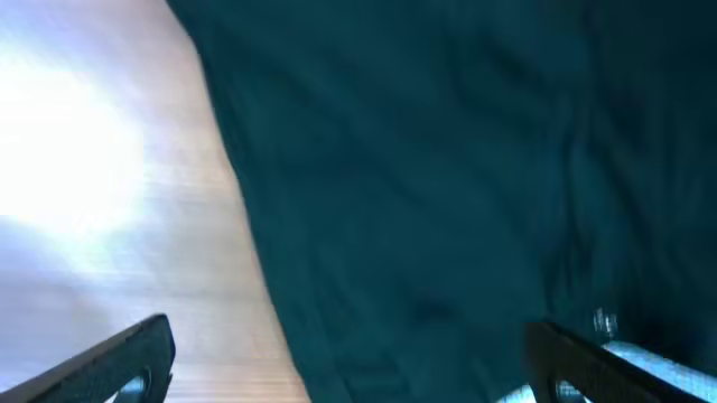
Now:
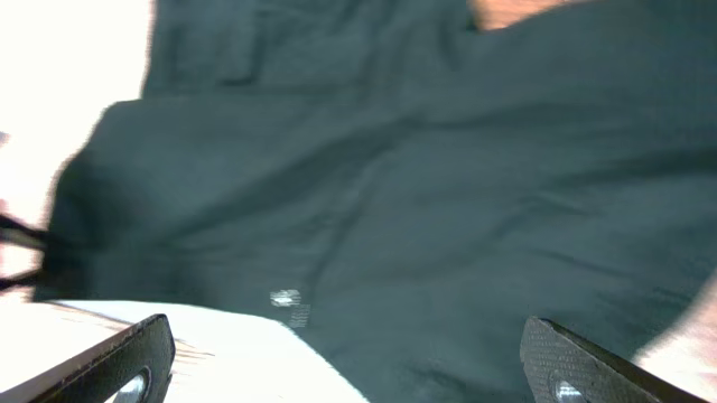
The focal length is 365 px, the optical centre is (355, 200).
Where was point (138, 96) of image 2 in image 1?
out of view
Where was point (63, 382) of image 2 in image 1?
on the gripper
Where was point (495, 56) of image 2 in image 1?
[375, 40]
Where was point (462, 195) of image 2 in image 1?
[336, 199]
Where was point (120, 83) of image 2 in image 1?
out of view
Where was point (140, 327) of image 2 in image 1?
on the gripper
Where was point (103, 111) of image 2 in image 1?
out of view
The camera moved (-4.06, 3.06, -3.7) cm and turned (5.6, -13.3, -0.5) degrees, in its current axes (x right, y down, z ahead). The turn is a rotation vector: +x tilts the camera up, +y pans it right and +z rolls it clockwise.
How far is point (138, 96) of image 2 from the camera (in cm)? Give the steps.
In image 1: out of view, so can't triangulate
Depth ≈ 33.8 cm
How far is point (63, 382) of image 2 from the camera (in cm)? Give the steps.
In image 1: it moves with the camera, so can't triangulate
Depth ≈ 6.0 cm
